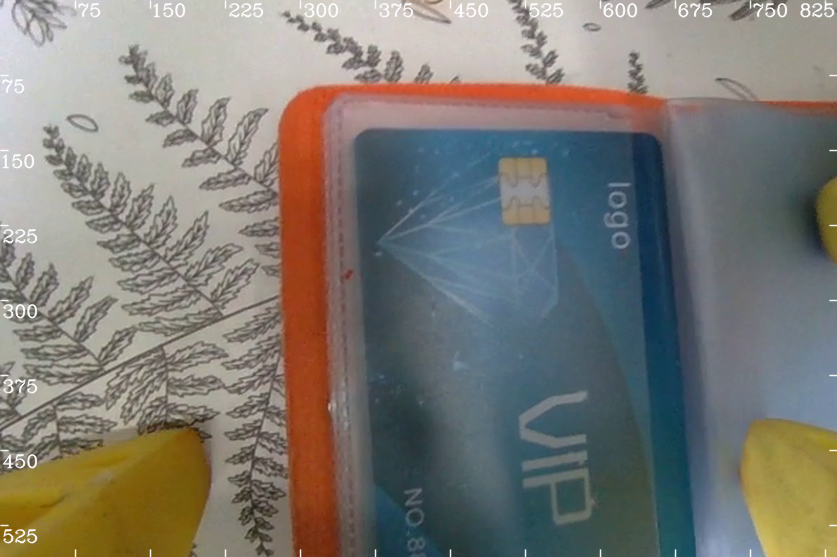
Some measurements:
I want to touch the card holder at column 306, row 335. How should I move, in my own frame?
1.0 inches to the left, 0.9 inches up, 0.1 inches forward.
